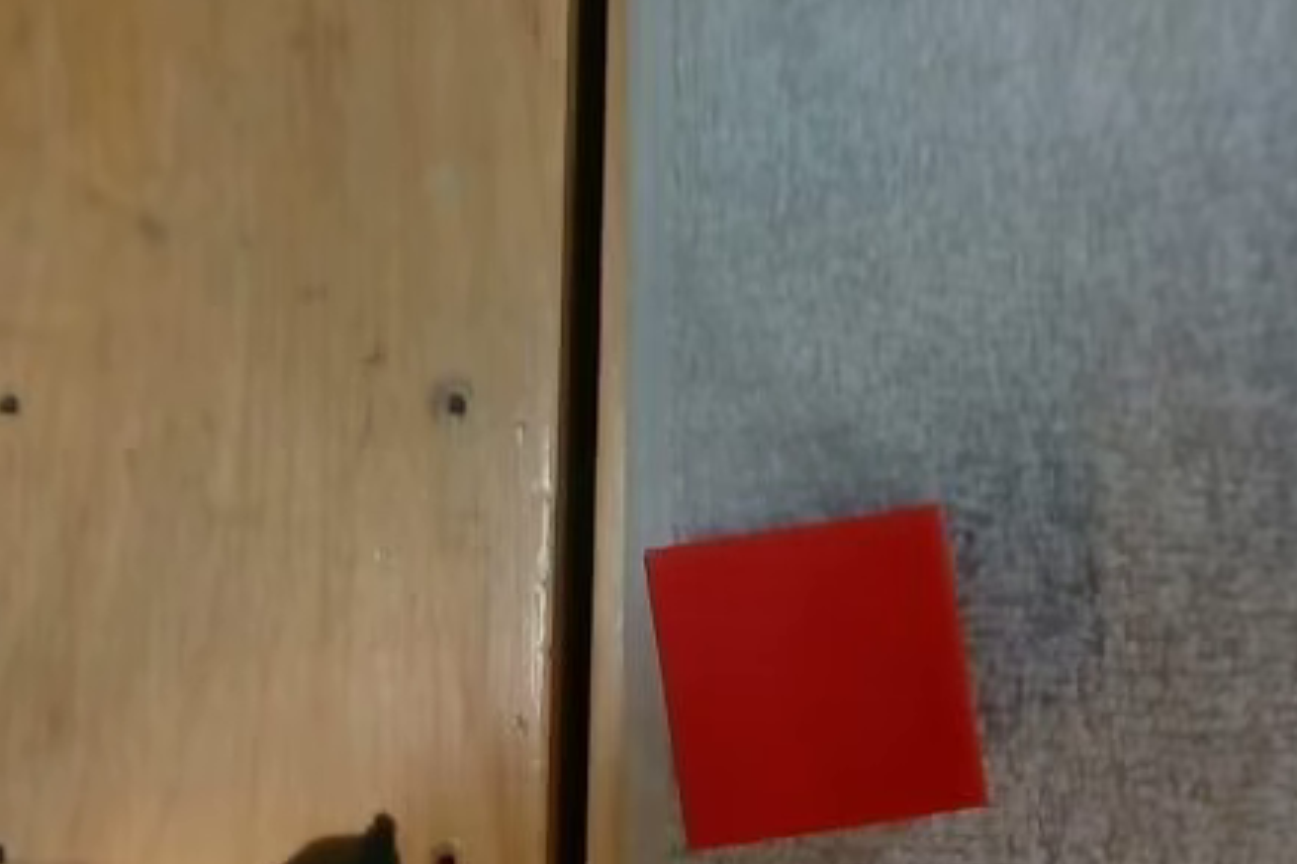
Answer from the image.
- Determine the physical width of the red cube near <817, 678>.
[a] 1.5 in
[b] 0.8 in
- a
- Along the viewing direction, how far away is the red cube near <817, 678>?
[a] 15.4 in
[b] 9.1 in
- b
